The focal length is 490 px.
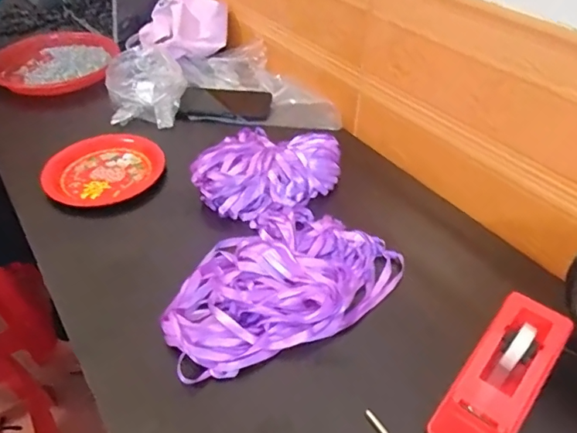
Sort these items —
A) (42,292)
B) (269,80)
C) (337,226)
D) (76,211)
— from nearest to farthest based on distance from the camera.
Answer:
1. (337,226)
2. (76,211)
3. (269,80)
4. (42,292)

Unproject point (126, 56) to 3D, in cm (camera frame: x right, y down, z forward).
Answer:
(-29.4, -29.0, 88.7)

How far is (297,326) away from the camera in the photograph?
0.511 metres

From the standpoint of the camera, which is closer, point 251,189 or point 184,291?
point 184,291

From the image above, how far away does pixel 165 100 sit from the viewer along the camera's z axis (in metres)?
0.801

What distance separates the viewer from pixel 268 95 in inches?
35.35

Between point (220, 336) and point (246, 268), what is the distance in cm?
8.4

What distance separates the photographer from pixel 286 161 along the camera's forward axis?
0.663 meters

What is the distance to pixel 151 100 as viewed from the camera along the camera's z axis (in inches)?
31.77

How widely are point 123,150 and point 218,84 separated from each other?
265 millimetres

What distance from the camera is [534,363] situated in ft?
1.374

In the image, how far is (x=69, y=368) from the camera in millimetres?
1342

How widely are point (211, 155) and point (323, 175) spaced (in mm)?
158

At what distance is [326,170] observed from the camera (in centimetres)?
67.9

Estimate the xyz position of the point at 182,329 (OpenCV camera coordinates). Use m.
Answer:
(-0.106, 0.114, 0.491)

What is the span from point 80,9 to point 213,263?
3.004ft

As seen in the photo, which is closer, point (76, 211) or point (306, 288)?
point (306, 288)

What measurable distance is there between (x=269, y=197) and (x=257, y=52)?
0.423m

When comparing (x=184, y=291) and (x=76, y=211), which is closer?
(x=184, y=291)

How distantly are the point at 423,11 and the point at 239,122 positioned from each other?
361 millimetres

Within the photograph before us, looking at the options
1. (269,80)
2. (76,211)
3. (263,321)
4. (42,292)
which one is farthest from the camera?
(42,292)

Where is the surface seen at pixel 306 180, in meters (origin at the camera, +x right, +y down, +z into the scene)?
(0.025, -0.049, 0.661)

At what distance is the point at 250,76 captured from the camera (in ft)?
3.000
